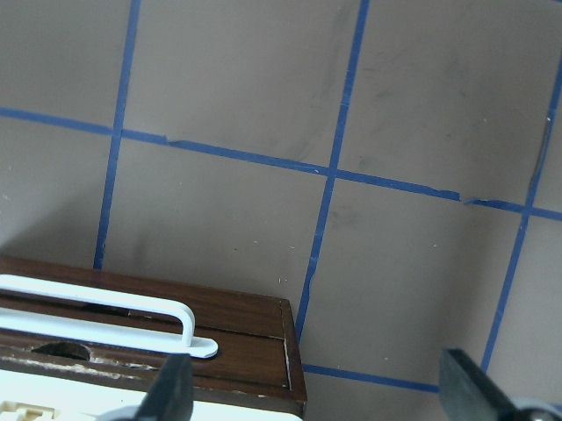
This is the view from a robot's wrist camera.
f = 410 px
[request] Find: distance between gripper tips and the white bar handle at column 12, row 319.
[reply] 26.3 centimeters
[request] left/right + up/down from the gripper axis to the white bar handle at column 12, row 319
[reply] left by 21.7 centimeters, down by 3.8 centimeters
